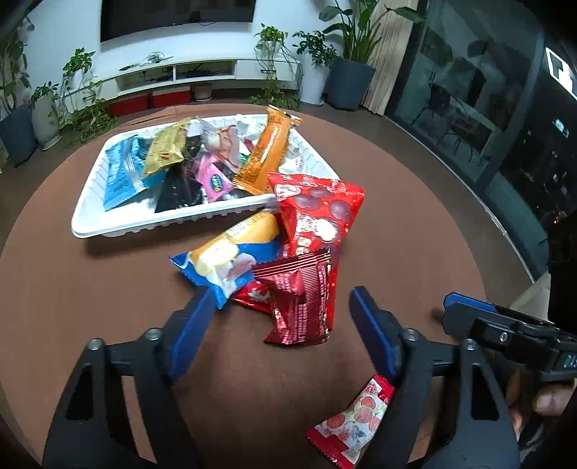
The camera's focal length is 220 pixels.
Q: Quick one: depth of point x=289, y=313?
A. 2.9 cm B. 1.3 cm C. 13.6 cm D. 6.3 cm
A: C
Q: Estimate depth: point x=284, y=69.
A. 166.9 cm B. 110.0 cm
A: A
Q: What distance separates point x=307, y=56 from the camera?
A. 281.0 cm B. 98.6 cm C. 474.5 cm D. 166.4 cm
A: D
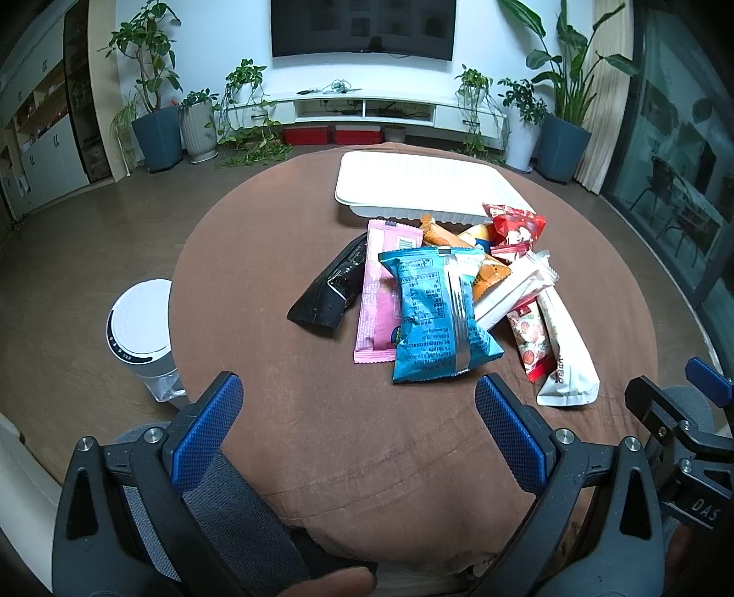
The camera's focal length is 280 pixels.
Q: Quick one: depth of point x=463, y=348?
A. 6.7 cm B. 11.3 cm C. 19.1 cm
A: C
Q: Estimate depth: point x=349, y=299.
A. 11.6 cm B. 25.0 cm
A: B
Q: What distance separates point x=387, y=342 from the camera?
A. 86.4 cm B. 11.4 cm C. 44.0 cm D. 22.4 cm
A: D
